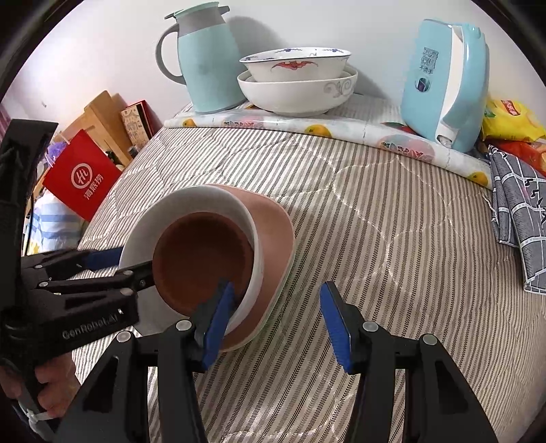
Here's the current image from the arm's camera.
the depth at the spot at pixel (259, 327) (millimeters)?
approximately 142 mm
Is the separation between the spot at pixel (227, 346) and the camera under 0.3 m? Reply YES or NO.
YES
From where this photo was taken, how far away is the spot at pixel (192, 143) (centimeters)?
approximately 32.5 cm
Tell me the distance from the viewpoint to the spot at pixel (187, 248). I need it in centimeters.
approximately 14.8 cm
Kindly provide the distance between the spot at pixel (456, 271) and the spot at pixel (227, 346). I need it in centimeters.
approximately 22.9 cm
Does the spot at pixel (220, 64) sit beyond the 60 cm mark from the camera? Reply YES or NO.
NO
